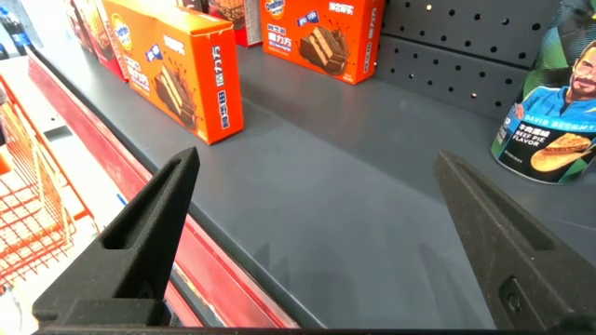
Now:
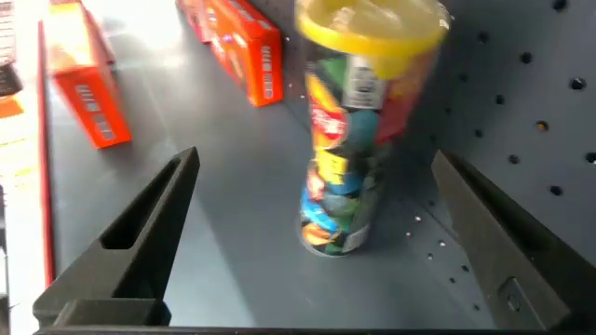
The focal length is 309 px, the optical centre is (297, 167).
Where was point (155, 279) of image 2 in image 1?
on the gripper
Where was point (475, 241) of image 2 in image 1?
on the gripper
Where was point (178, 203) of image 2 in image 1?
on the gripper
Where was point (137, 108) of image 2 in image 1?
hidden
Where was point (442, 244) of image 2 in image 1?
out of view
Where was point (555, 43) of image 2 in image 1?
out of view
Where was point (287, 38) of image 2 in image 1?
out of view
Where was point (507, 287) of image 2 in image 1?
on the gripper
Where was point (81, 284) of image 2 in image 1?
on the gripper
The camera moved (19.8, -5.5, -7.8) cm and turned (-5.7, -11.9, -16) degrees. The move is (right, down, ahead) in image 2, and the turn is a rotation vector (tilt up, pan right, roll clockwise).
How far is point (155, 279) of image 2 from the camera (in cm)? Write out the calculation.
In image 1: it moves with the camera, so can't triangulate
Estimated depth ≈ 8.2 cm
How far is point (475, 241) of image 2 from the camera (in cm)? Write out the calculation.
In image 1: it moves with the camera, so can't triangulate
Estimated depth ≈ 9.4 cm
